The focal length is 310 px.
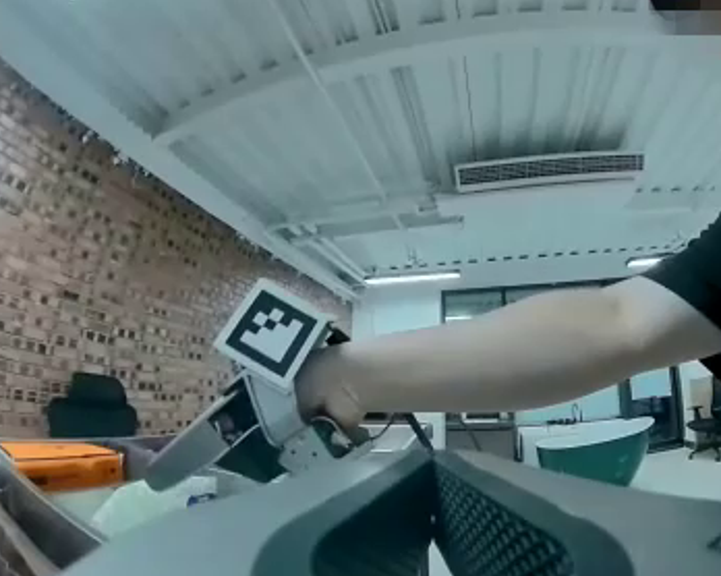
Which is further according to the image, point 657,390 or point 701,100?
point 657,390

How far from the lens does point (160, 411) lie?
2.619 meters

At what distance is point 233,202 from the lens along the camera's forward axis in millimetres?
3772

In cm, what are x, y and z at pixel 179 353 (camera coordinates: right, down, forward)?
(-176.7, 61.6, 293.2)

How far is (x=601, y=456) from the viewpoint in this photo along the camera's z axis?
291.6cm

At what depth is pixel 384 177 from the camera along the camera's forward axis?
12.008ft

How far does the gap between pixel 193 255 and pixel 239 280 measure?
2.271 ft

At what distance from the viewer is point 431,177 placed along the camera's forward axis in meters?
3.567

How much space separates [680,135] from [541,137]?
170.5 cm

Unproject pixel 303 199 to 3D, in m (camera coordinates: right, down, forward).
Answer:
(-0.781, -1.171, 4.192)

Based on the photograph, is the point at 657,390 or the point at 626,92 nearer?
the point at 626,92

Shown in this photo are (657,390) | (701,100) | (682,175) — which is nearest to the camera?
(701,100)

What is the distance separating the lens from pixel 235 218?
3.795 metres

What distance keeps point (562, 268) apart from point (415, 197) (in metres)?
3.740

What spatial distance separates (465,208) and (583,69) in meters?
1.834

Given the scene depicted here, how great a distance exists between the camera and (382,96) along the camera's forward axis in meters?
2.574

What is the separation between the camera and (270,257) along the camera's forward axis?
4.384m

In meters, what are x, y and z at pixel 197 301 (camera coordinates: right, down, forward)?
(-1.695, 0.137, 3.218)

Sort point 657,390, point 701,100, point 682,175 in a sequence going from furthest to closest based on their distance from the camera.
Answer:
point 657,390 > point 682,175 > point 701,100

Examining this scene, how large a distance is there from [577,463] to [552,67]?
448.8 cm

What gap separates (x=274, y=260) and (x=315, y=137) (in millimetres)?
1911

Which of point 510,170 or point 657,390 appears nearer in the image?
point 510,170

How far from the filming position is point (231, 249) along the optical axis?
3.736 metres
